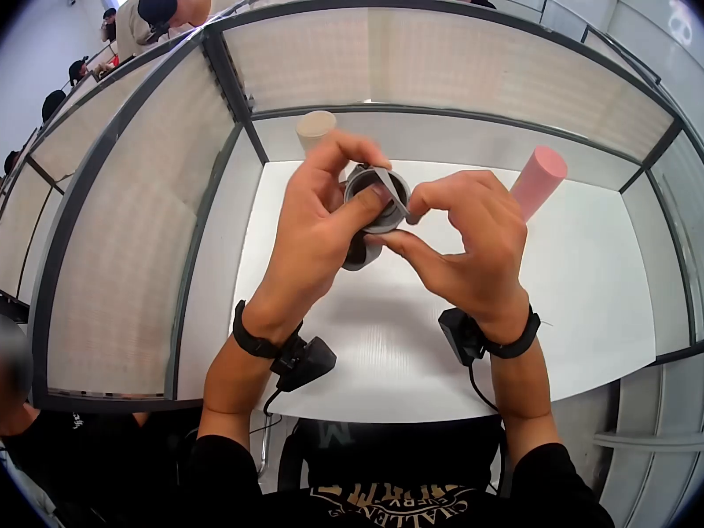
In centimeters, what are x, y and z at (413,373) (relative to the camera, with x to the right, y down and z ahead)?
(9.1, 16.6, 38.0)

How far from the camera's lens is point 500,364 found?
10.07 inches

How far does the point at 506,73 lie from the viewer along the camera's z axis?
0.998 ft

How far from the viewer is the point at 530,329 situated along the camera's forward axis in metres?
0.211

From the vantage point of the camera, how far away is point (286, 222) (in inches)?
7.34

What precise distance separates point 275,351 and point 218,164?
0.316m

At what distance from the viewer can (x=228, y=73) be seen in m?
0.326

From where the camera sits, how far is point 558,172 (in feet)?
0.914

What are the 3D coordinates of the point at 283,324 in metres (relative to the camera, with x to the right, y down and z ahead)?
(-0.059, 0.052, 0.222)

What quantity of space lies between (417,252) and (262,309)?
0.126 meters

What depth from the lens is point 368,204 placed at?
182mm

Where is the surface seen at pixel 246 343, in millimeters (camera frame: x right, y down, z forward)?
(-99, 75, 232)

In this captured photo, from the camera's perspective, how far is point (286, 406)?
14.64 inches

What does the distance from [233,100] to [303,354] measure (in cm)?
41.9

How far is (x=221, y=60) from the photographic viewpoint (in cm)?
30.0
